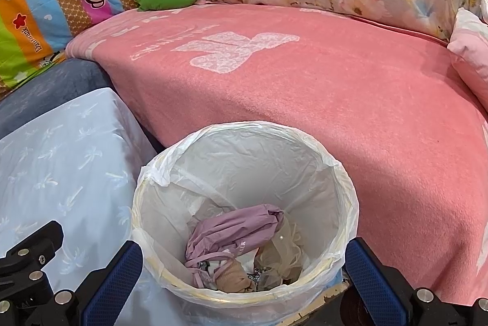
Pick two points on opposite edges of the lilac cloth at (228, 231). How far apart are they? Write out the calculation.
True size: about 7.4 cm
Edges: (217, 216), (243, 253)
Apparent size = sqrt((243 - 217)^2 + (253 - 216)^2) = 45 px
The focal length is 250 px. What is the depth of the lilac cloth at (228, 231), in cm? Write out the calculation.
Depth = focal length * true size / apparent size = 250 * 7.4 / 45 = 41.1 cm
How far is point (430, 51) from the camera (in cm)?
50.1
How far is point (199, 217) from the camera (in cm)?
39.9
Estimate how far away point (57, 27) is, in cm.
74.6
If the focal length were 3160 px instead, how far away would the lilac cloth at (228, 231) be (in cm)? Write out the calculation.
Depth = focal length * true size / apparent size = 3160 * 7.4 / 45 = 519.6 cm
